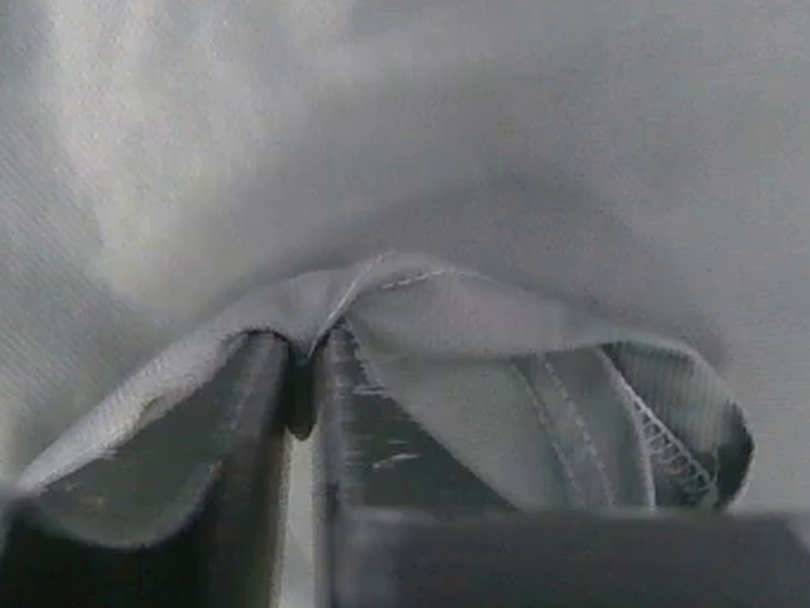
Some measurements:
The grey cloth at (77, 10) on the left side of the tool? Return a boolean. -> true
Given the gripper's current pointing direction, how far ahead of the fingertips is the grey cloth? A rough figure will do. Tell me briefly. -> Approx. 69 mm.
